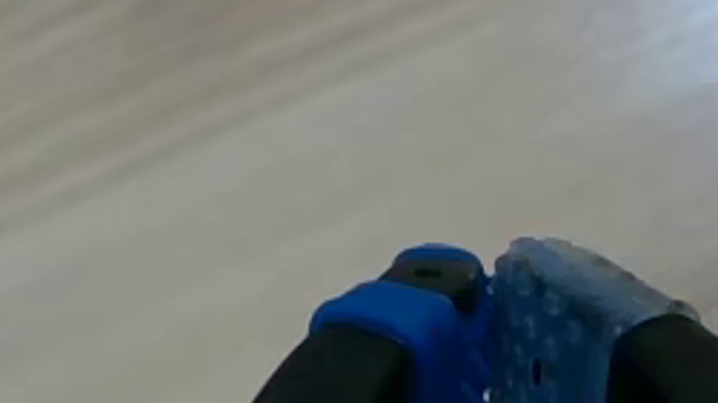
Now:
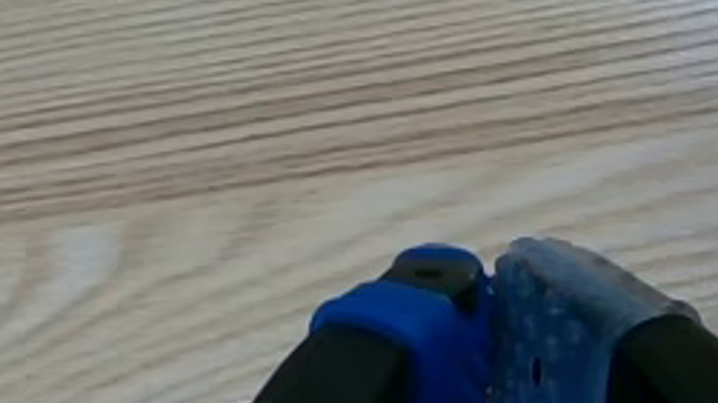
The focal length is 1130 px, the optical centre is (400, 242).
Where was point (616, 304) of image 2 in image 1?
on the gripper
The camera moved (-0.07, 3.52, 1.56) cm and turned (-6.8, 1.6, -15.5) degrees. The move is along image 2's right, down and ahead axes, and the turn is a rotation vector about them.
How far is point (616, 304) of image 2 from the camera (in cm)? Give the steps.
Same point in image 1: it moves with the camera, so can't triangulate
Estimated depth ≈ 10.8 cm
